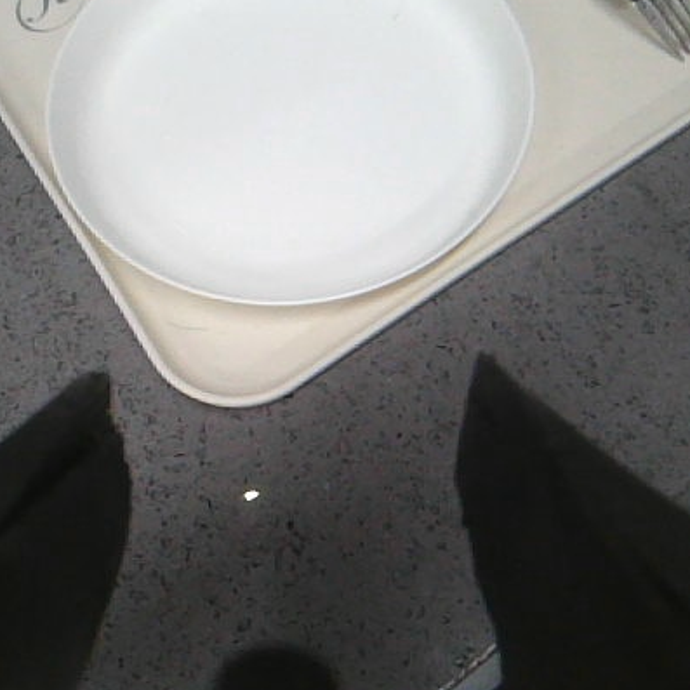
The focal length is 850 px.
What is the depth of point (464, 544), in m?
0.256
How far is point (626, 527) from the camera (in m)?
0.079
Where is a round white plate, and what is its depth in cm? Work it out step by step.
Position in the image: (289, 103)
Edges: (49, 106), (530, 106)
Size in pixels = 530 - 49 = 481 px
True size ≈ 18.0 cm
Depth = focal length × true size / size in pixels = 850 × 18.0 / 481 = 31.8 cm
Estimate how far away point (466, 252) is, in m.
0.302
